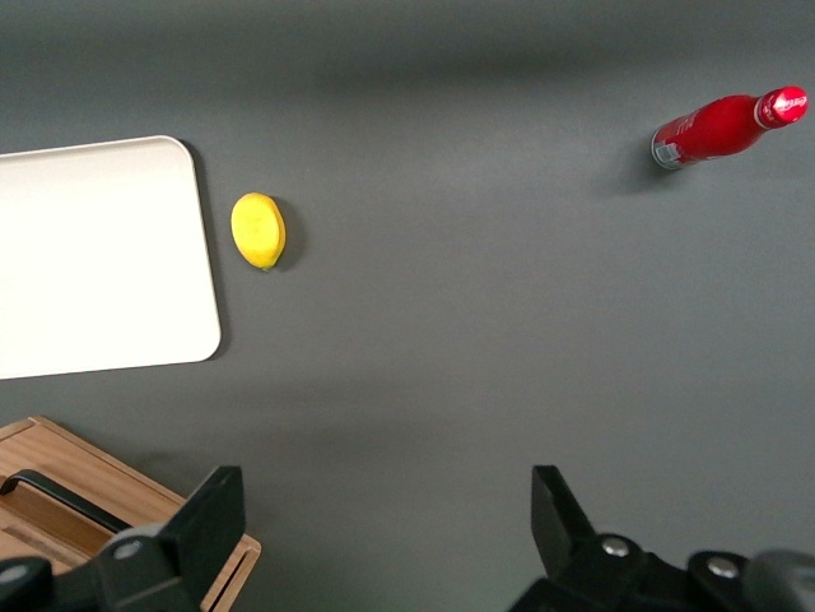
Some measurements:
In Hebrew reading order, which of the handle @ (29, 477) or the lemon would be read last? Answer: The handle
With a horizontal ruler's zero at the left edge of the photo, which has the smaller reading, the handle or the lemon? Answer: The handle
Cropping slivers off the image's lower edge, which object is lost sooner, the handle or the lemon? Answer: The handle
